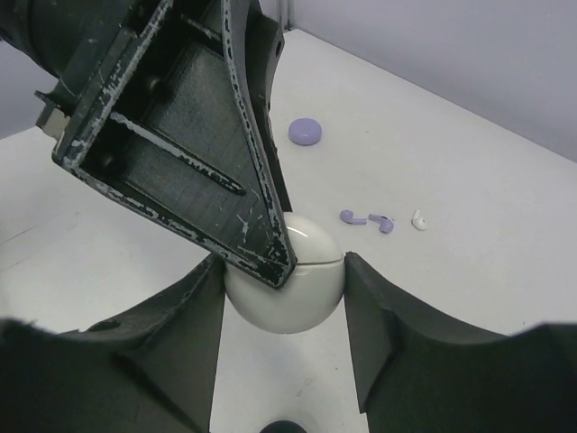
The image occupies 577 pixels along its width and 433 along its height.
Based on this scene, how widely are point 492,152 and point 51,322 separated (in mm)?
597

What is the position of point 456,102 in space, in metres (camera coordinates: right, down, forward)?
(0.293, -0.205, 0.612)

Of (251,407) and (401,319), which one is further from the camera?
(251,407)

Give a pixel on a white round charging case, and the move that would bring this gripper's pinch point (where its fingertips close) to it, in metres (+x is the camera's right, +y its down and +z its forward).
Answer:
[302, 294], offset (0.006, 0.011, -0.018)

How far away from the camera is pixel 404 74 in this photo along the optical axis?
66.1 cm

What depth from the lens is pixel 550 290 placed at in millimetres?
373

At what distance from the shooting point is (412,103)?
59.7 cm

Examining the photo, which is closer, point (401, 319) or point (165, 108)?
point (401, 319)

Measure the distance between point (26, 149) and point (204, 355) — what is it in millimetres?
555

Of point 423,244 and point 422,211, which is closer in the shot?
point 423,244

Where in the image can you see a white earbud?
(418, 218)

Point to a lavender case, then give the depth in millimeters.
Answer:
(305, 131), 512 millimeters

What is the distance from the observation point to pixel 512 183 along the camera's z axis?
0.477 m

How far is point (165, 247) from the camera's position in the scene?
0.400m

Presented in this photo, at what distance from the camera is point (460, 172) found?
1.602 ft

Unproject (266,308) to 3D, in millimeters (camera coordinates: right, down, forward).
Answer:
(-9, 34, 133)

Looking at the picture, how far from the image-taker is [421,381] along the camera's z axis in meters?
0.064

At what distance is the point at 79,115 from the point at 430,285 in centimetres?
35.8

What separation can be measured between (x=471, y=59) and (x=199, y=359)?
0.631 meters

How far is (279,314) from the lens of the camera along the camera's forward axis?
134mm
